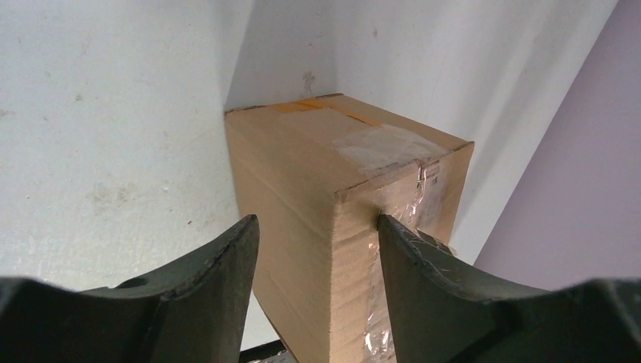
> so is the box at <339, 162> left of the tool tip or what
No
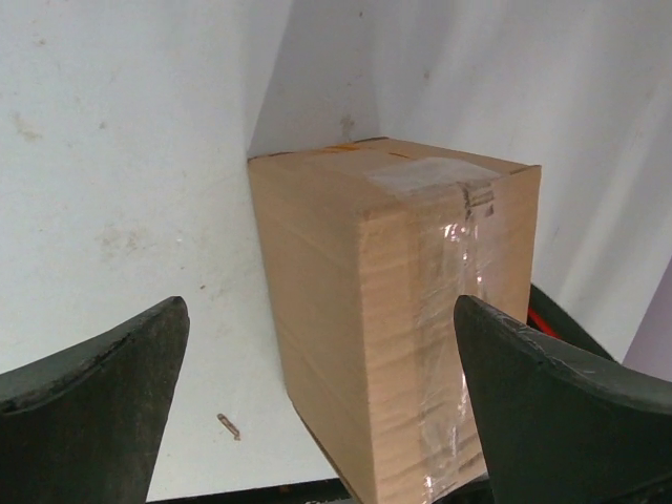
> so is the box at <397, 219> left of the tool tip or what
No
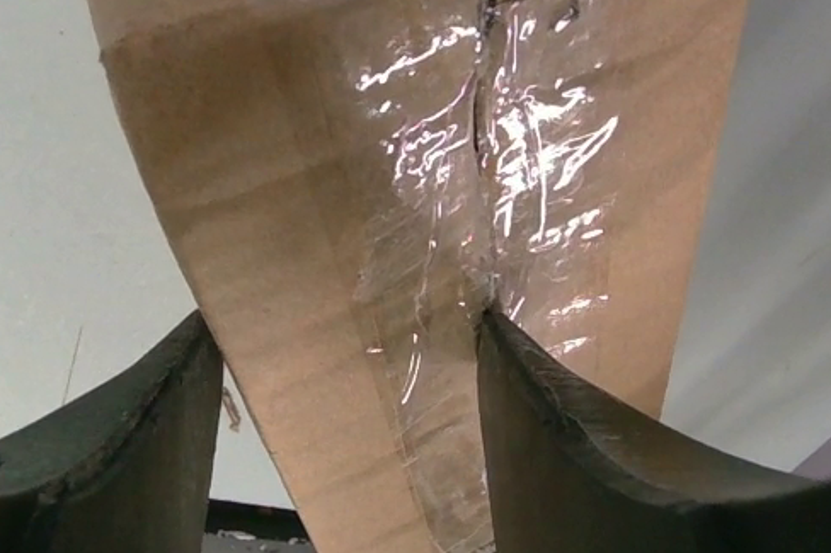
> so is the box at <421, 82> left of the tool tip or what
No
